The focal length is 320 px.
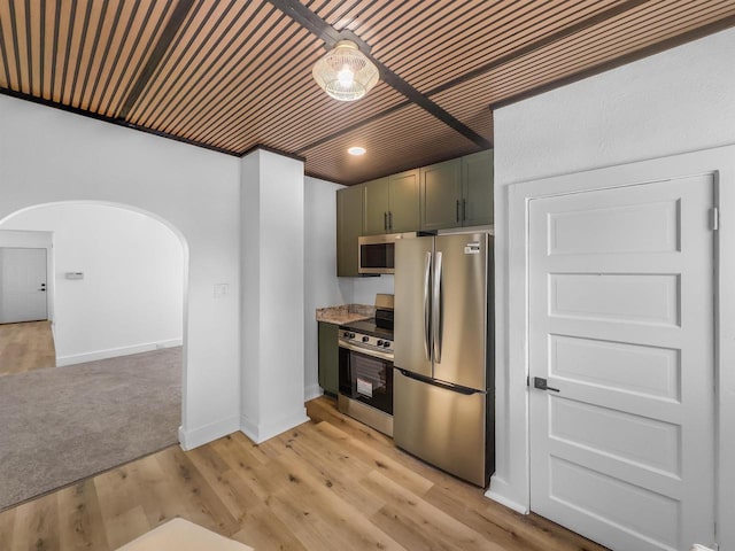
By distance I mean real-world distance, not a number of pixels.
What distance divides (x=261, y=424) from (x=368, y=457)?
99 centimetres

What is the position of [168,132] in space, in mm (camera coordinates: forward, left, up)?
(2572, 1603, 1150)

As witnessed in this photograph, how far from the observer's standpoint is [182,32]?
57.0 inches

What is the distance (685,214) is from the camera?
1500 millimetres

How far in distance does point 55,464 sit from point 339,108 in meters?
3.43

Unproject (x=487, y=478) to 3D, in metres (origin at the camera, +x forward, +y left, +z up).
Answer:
(2.25, -0.85, -1.43)

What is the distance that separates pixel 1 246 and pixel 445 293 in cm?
1122

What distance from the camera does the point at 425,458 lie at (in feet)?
8.20

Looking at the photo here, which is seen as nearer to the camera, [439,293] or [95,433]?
[439,293]

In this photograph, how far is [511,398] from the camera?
80.9 inches

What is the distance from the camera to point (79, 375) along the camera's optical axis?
176 inches

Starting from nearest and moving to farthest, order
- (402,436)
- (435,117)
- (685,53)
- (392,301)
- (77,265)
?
(685,53)
(435,117)
(402,436)
(392,301)
(77,265)

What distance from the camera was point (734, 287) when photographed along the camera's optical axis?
139cm

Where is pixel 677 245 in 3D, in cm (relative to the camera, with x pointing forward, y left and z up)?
(153, -148, 15)

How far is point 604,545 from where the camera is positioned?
1758mm

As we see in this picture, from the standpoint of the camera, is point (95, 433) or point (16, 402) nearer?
point (95, 433)

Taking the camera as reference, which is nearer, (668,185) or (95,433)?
(668,185)

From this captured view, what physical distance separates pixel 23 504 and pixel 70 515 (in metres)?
0.39

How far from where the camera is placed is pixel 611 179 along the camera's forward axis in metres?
1.68

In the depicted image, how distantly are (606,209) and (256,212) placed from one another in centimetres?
258

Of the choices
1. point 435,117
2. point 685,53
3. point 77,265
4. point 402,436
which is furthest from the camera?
point 77,265

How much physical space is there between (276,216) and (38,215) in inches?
186

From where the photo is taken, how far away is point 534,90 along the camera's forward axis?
1.91 metres
